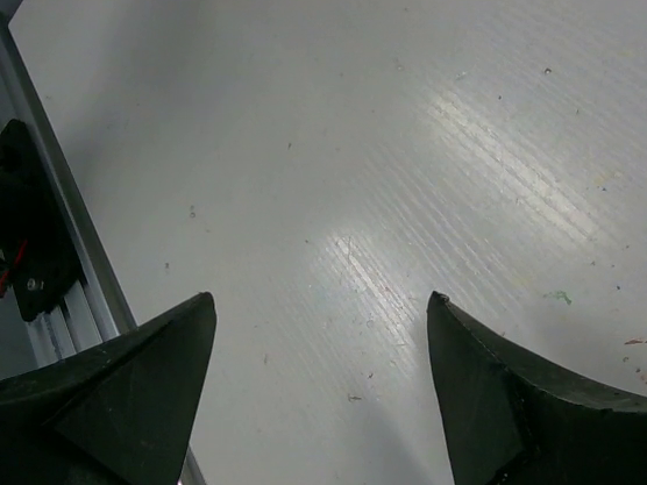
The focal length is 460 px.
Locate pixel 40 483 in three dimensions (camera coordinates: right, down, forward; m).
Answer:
(-0.040, 0.034, 0.065)

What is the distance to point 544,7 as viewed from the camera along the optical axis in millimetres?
212

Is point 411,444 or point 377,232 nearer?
point 411,444

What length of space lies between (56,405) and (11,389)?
0.041 feet

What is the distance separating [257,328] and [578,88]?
0.202 meters

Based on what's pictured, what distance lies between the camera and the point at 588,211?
0.613ft

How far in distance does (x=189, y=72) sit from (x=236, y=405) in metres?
0.237

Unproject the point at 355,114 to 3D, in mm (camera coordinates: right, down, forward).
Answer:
(18, -71, 256)

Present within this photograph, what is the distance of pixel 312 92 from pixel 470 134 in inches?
4.04

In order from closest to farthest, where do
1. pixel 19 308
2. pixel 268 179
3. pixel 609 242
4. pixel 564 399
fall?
pixel 564 399
pixel 609 242
pixel 268 179
pixel 19 308

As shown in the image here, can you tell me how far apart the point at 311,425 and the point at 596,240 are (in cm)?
16.0

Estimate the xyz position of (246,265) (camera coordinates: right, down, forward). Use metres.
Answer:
(-0.047, 0.014, 0.277)

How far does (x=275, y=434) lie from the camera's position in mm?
245

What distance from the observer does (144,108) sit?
1.183 ft

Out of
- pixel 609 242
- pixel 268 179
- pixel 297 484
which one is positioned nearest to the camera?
pixel 609 242

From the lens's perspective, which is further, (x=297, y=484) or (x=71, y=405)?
(x=297, y=484)

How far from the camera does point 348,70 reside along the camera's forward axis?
26.4 cm

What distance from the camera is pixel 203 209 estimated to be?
30.5cm

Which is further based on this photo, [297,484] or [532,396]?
[297,484]

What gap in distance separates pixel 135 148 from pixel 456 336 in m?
0.319

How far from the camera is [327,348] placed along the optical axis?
0.238m

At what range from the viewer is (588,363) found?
177 mm

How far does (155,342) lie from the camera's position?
10.2 centimetres
